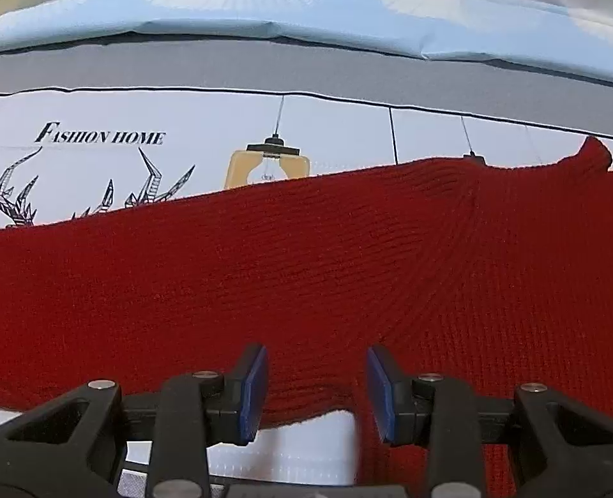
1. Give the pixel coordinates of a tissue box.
not in frame
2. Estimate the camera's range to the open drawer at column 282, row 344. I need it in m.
not in this picture
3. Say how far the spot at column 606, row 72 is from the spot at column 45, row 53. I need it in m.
0.698
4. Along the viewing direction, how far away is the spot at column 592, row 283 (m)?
0.290
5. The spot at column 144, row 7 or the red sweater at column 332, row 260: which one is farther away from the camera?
spot at column 144, row 7
